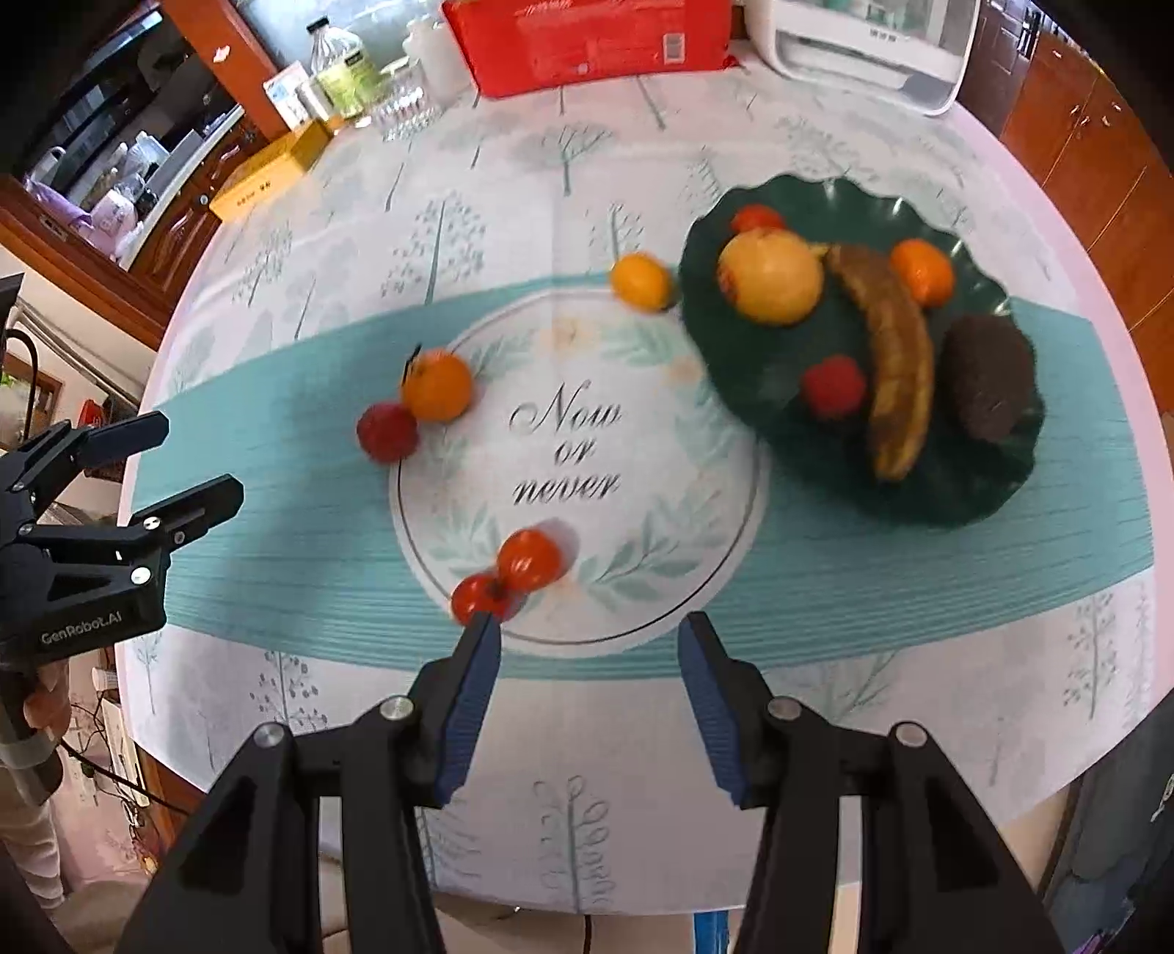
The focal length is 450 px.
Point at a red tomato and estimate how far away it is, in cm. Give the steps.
Pixel: (527, 558)
Opposite edges: (498, 575), (557, 545)
Apparent span = √((557 - 498)² + (575 - 545)²) = 66 px
Actual span ≈ 3.0 cm
Distance from the camera = focal length × actual span / apparent span = 450 × 3.0 / 66 = 20.5 cm
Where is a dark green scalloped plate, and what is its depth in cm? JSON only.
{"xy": [960, 478], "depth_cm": 17.2}
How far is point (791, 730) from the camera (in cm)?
6.9
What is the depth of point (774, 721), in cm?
7.2
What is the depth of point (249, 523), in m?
0.25
